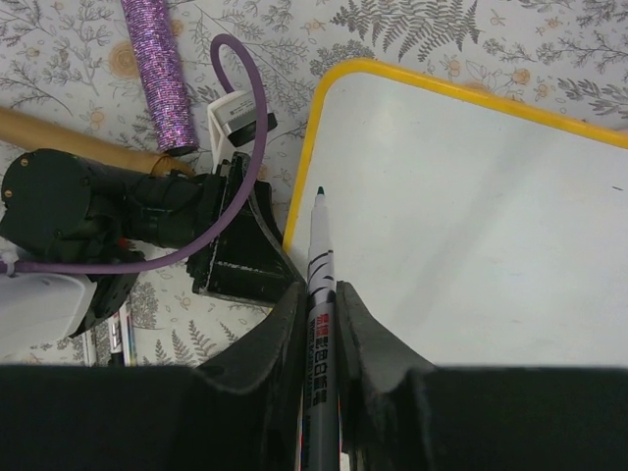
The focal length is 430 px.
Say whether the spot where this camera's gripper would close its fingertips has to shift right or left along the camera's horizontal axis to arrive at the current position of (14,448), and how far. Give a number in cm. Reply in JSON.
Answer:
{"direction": "left", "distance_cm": 2.4}

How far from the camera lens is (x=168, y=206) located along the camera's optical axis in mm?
322

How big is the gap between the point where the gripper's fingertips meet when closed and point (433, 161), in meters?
0.120

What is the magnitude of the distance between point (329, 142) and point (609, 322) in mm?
239

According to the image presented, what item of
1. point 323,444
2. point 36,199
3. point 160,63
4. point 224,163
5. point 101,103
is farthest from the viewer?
point 101,103

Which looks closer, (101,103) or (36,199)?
(36,199)

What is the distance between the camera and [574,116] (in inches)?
17.41

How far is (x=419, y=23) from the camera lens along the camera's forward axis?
0.445m

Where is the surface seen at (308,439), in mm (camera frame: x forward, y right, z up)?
(94, -1, -46)

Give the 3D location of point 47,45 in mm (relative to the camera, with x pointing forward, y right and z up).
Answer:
(433, -269, 192)

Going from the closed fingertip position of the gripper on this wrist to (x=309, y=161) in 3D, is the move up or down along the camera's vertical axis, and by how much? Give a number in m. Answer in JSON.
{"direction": "up", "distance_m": 0.063}

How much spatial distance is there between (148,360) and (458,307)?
0.296 metres

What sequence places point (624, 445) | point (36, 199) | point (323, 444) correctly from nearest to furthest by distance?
point (624, 445)
point (323, 444)
point (36, 199)

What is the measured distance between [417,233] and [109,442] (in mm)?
250

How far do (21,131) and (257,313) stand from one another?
0.280 m

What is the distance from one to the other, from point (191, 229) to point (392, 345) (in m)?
0.262

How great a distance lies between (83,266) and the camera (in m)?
0.292

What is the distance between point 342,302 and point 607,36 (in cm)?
50.9

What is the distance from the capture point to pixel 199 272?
285 millimetres

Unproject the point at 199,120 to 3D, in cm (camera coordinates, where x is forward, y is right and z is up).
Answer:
(43.2, -11.5, 11.6)

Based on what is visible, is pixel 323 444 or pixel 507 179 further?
pixel 507 179

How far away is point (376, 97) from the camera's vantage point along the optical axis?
0.214 metres

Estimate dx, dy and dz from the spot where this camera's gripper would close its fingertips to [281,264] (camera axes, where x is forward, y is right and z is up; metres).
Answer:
(0.150, -0.025, 0.000)

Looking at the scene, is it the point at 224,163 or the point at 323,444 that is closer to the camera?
the point at 323,444

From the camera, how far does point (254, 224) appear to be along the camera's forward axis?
0.300m

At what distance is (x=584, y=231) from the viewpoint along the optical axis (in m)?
0.246

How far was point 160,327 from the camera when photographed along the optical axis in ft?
1.371
